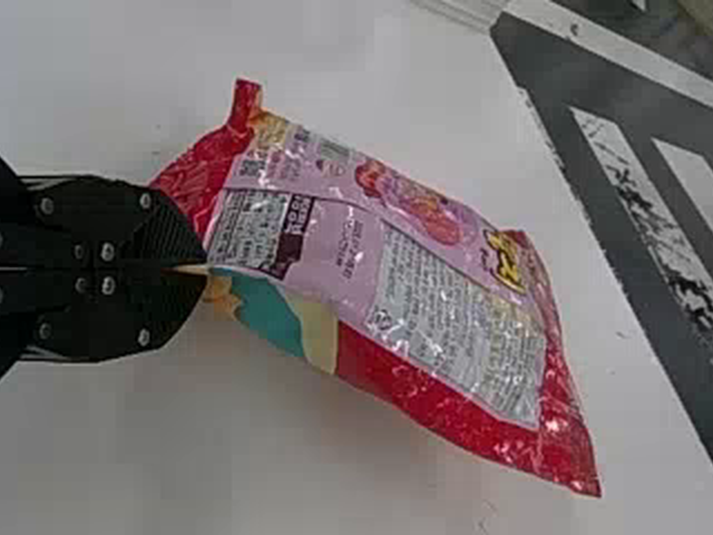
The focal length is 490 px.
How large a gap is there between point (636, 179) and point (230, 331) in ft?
9.109

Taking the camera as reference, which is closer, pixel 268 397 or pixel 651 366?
pixel 268 397

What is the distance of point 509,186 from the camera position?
43.7cm

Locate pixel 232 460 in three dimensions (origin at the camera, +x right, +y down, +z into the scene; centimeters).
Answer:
(-5.4, 8.5, 21.1)

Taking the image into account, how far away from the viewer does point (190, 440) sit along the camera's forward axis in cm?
20.8

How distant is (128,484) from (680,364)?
81.02 inches

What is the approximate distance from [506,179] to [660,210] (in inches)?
96.39

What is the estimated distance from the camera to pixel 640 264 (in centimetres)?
204.2

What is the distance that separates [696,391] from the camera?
173.5 cm

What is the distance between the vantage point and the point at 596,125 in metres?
2.654

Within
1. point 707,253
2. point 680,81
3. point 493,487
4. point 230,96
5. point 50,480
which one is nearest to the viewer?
point 50,480

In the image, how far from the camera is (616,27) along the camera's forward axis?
403.1 cm

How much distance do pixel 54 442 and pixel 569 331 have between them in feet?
1.079

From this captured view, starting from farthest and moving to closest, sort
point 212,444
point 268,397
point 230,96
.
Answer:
point 230,96 > point 268,397 > point 212,444

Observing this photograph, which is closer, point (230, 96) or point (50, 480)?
point (50, 480)

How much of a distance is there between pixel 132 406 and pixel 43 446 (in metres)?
0.034

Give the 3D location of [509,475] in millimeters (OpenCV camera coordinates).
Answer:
(85, 117, 270)

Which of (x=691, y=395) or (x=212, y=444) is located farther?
(x=691, y=395)

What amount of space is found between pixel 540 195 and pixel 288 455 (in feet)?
1.131

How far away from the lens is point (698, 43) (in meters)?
5.270

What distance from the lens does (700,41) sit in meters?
5.364

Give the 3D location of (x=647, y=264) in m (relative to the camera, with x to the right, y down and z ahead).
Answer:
(1.248, -0.014, 2.069)

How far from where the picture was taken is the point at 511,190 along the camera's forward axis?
1.423ft
